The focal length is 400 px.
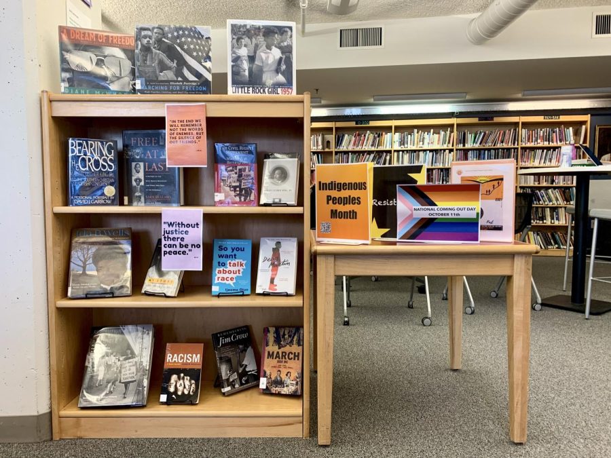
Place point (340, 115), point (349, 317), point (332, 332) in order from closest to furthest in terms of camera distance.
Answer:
point (332, 332) → point (349, 317) → point (340, 115)

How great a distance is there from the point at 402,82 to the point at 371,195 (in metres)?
4.67

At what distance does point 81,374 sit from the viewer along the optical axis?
1625mm

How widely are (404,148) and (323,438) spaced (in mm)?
6122

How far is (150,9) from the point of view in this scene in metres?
4.30

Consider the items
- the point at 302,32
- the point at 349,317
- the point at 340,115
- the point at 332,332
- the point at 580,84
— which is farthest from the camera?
the point at 340,115

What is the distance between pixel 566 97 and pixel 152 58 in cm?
709

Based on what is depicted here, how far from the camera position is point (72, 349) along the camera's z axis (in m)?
1.55

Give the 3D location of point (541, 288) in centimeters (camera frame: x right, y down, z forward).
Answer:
(236, 59, 404)

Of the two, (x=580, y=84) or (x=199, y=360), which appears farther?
(x=580, y=84)

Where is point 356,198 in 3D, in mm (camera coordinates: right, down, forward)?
(190, -115, 1515)

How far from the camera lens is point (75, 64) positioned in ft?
4.72

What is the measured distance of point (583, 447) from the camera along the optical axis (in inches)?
55.4

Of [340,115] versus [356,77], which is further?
[340,115]

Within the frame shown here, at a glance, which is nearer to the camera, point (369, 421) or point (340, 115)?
point (369, 421)

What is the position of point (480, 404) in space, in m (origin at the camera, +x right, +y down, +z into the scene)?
(0.74, 0.75, 1.72)

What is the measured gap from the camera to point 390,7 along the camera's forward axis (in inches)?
174

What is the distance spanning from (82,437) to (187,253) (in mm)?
768

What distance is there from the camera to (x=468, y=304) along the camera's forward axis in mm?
3293

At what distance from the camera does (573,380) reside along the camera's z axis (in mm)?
1941

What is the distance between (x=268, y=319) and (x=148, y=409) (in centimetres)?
57

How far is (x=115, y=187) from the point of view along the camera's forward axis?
154cm

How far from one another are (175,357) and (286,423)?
0.50m
